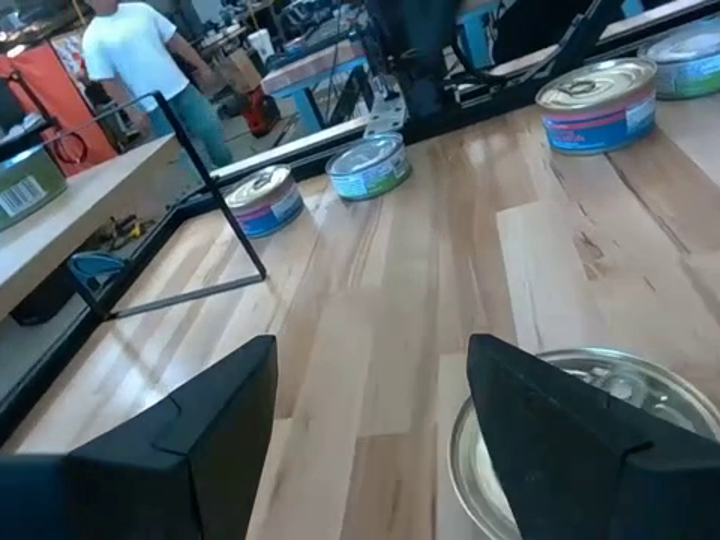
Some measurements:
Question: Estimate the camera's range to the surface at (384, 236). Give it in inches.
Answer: approx. 16.4in

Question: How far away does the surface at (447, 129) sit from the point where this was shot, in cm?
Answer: approx. 55.3cm

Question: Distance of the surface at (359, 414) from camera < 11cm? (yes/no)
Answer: no

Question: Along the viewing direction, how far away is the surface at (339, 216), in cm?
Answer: approx. 48.5cm

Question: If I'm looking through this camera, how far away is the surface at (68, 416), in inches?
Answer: approx. 14.8in

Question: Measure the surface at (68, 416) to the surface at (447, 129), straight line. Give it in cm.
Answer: approx. 46.7cm

